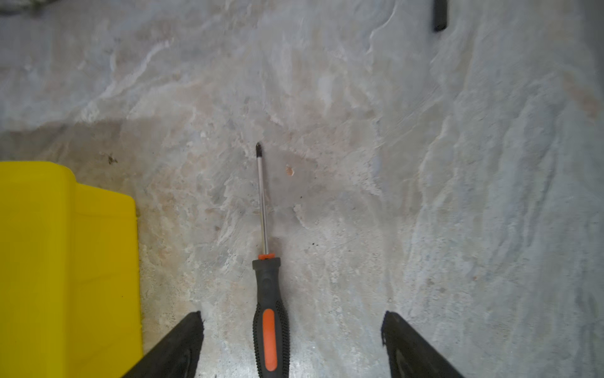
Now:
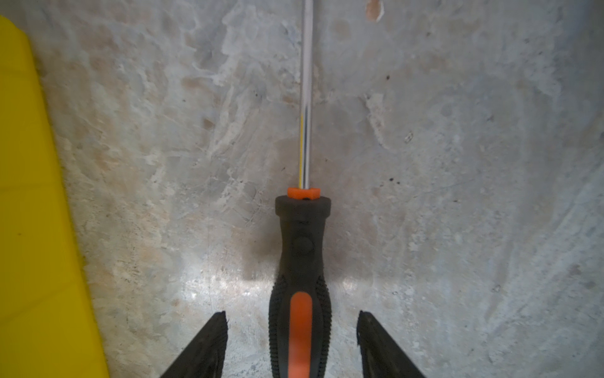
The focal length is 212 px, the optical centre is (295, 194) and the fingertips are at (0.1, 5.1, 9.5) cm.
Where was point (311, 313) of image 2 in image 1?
[274, 321]
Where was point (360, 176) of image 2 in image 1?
[296, 244]
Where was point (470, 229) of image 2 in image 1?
[362, 265]
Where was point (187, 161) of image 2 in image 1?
[206, 248]
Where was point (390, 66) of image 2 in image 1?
[301, 192]
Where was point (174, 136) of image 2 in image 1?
[200, 236]
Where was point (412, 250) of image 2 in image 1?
[334, 282]
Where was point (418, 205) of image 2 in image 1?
[330, 255]
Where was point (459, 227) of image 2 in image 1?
[356, 265]
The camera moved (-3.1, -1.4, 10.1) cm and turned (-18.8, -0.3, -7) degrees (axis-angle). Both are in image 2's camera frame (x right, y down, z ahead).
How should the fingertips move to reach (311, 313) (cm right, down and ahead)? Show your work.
In image 1: (274, 321)
Lens distortion: small, but non-square pixels can throw off triangulation
Depth by eye: about 9.1 cm
Right of the camera: about 0.7 cm
Down from the camera: about 4.8 cm
Offset = (right, down, depth) - fingertips = (0.7, 4.8, 9.1) - (0.1, 5.1, 9.5) = (0.6, -0.3, -0.4) cm
Between the fingers? yes
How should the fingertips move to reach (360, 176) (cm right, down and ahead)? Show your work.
In image 1: (296, 244)
Lens distortion: small
Corrected for the turn = (296, 244) rotated by (18.8, 0.3, 7) degrees = (295, 173)
Shift in x = 295 - 360 = -65 px
Pixels from centre = 295 - 295 = 0 px
Depth = (focal length * move right - pixels from centre * move ahead) / shift = (212 * (-3.1) - 0 * 10.1) / (-65) = (-657.2 - 0) / (-65) = -657.2 / (-65) = 10.1 cm
Right of the camera = (x - centre x) * depth / focal length = (360 - 295) * 10.1 / 212 = 3.1 cm
Down from the camera = (y - centre y) * depth / focal length = (176 - 194) * 10.1 / 212 = -0.9 cm
Offset = (right, down, depth) - fingertips = (3.1, -0.9, 10.1) - (0.1, 5.1, 9.5) = (3.0, -6.0, 0.6) cm
Between the fingers? no
